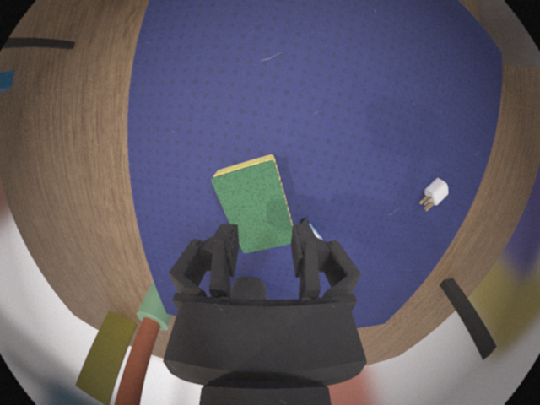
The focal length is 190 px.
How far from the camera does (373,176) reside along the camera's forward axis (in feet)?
0.698

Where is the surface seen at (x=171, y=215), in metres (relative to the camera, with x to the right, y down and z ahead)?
(-0.132, 0.018, 0.234)

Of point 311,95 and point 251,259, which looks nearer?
point 311,95

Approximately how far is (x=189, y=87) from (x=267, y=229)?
178mm

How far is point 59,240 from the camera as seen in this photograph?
1.207 metres

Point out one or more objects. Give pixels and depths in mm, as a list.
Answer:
- sponge [255, 203]: 196 mm
- plug [434, 193]: 199 mm

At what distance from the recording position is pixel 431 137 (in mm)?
185

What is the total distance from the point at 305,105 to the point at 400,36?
16.0 cm

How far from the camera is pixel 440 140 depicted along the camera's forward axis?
0.609 ft

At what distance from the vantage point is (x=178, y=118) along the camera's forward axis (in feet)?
0.586

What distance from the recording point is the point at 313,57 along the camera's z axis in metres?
0.152

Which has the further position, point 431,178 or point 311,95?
point 431,178

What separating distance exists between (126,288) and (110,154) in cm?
140.4

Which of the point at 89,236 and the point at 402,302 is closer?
the point at 402,302

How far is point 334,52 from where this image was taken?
14.8 cm

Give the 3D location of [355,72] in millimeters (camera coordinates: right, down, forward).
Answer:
(91, -137, 158)

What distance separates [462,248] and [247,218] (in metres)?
2.474

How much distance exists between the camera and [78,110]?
0.694 metres
